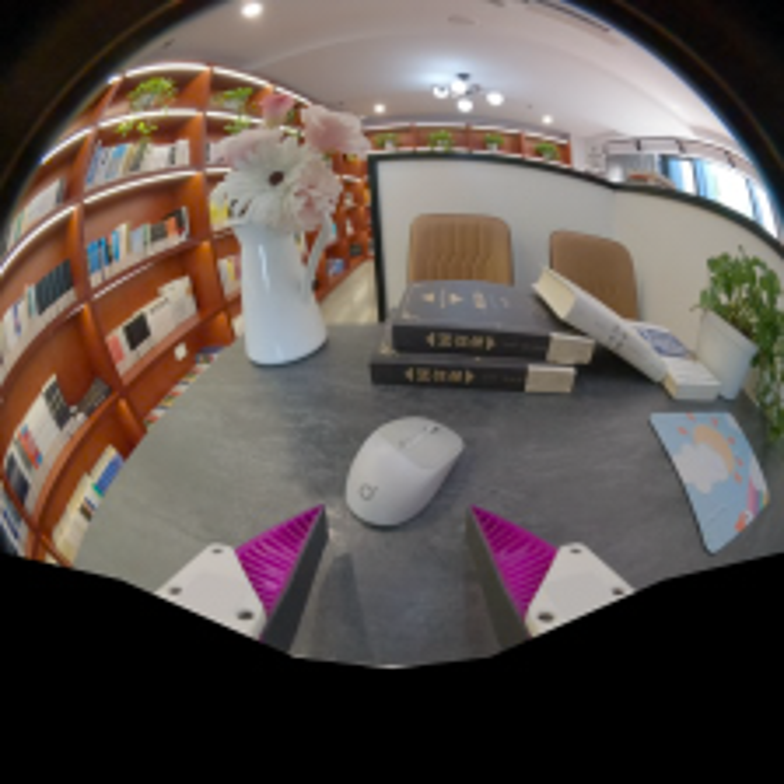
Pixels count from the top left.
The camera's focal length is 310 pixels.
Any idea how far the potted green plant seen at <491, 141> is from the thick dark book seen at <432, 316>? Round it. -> about 470cm
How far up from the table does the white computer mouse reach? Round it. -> about 4cm
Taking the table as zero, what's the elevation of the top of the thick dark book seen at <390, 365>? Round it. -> about 3cm
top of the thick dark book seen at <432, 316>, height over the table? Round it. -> about 7cm
